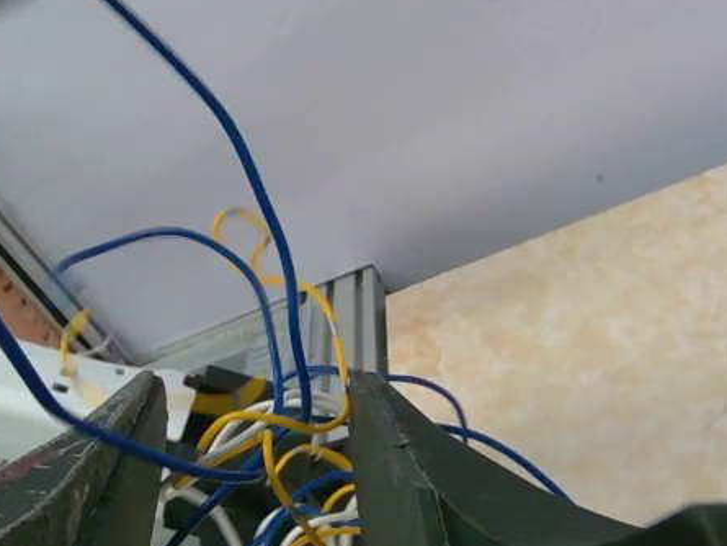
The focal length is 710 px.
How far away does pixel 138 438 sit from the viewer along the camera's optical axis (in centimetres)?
10.9

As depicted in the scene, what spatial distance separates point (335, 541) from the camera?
0.422m

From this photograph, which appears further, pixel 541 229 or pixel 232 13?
pixel 541 229

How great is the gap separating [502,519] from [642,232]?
510 millimetres

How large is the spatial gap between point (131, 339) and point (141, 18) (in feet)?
1.100

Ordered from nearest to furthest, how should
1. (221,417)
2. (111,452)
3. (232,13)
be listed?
(111,452) < (221,417) < (232,13)

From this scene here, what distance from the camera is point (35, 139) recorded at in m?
0.592

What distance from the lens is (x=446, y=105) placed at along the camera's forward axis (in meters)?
0.586

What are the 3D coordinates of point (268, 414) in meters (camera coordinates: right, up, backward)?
(-0.050, -0.074, -0.365)

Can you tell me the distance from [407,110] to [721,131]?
0.249 m

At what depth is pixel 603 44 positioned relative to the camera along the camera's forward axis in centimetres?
55.9

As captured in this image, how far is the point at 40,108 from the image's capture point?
0.577m

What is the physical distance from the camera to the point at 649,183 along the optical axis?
0.624m

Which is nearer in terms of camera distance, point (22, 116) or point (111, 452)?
point (111, 452)

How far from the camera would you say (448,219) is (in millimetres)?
645

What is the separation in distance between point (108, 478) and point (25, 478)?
0.034 feet

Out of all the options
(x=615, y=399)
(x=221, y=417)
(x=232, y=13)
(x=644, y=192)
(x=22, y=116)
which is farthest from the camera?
(x=644, y=192)

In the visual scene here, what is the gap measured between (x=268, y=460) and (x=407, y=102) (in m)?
0.340

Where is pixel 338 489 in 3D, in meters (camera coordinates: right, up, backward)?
(-0.016, -0.135, -0.440)

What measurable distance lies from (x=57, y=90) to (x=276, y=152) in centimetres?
19.1

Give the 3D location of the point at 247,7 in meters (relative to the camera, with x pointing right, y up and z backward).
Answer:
(-0.090, 0.203, -0.537)

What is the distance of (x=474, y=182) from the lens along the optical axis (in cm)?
62.4

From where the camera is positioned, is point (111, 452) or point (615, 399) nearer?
point (111, 452)
